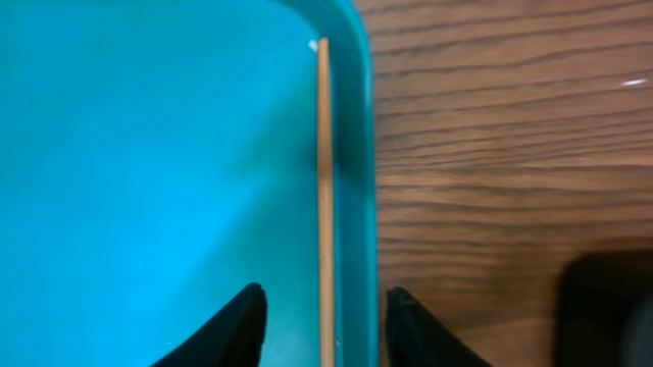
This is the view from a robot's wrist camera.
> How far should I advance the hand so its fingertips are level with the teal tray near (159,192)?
5.8 centimeters
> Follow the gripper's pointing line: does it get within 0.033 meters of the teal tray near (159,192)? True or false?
false
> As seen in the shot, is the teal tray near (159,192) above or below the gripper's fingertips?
above
